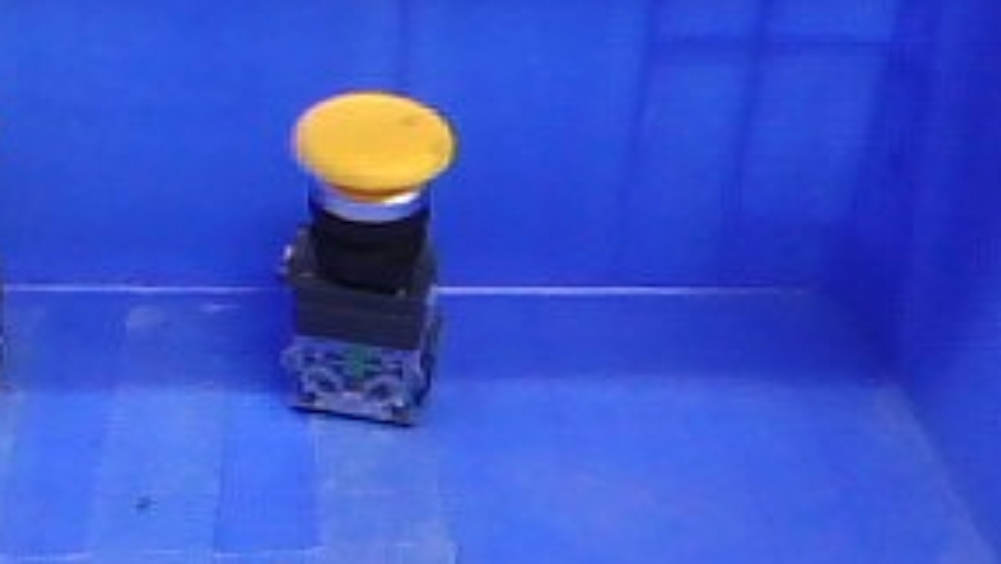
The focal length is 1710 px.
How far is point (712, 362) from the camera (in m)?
0.443
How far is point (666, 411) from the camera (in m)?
0.425
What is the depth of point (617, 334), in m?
0.453
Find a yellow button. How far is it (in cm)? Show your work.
Position in the image: (369, 145)
Edge pixels: (295, 145), (453, 145)
Span in pixels = 453 - 295 = 158 px
True span ≈ 3.6 cm
Distance from the camera = focal length * true span / span in pixels = 1710 * 3.6 / 158 = 39.0 cm
